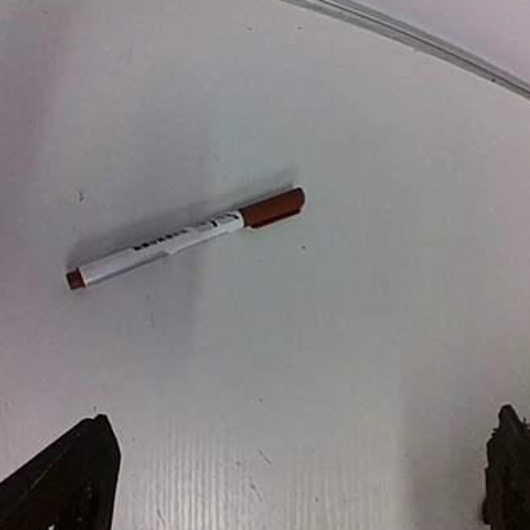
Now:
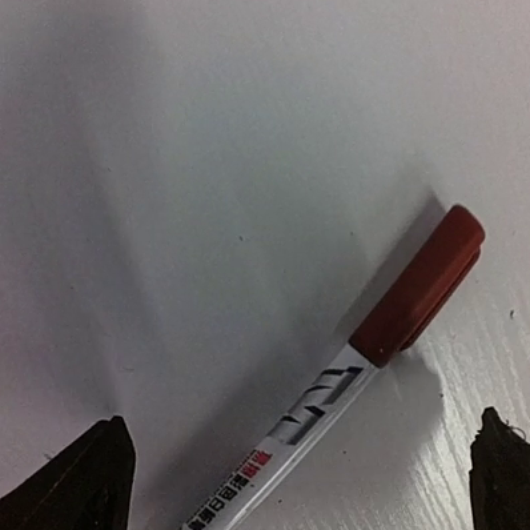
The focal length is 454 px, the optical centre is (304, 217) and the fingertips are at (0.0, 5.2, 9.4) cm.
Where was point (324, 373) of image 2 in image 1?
[224, 213]
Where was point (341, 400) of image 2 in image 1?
[226, 225]
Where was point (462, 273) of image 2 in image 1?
[289, 211]
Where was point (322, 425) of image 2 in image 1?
[215, 230]
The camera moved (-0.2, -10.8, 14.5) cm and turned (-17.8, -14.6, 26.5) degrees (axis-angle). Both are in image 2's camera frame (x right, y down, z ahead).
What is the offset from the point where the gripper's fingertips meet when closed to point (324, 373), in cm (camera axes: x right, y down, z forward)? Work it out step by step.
Same point in image 1: (224, 213)
Lens distortion: small
With the camera's turn undone = (224, 213) rotated by (17.8, 14.6, -26.5) degrees = (310, 83)
Disparity in y = 83 - 373 = -290 px
Pixels from centre = 83 - 217 = -134 px
Depth = (focal length * move down - pixels from centre * move ahead) / disparity = (454 * (-10.8) - (-134) * 14.5) / (-290) = (-4903.2 - (-1943)) / (-290) = -2960.2 / (-290) = 10.2 cm
Right of the camera ~ 0.5 cm
Down from the camera ~ 3.7 cm
From the fingertips = (right, down, depth) - fingertips = (0.5, 3.7, 10.2) - (0.0, 5.2, 9.4) = (0.5, -1.5, 0.8) cm
If I closed now, would that point be between the fingertips? maybe
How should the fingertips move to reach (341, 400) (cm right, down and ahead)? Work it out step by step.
Same point in image 1: (226, 225)
Lens distortion: noticeable, but triangulation still works here
With the camera's turn undone = (226, 225) rotated by (17.8, 14.6, -26.5) degrees = (318, 94)
Disparity in y = 94 - 400 = -306 px
Pixels from centre = 94 - 217 = -123 px
Depth = (focal length * move down - pixels from centre * move ahead) / disparity = (454 * (-10.8) - (-123) * 14.5) / (-306) = (-4903.2 - (-1783.5)) / (-306) = -3119.7 / (-306) = 10.2 cm
Right of the camera ~ 0.9 cm
Down from the camera ~ 4.4 cm
From the fingertips = (right, down, depth) - fingertips = (0.9, 4.4, 10.2) - (0.0, 5.2, 9.4) = (0.9, -0.8, 0.8) cm
If I closed now, would that point be between the fingertips? maybe
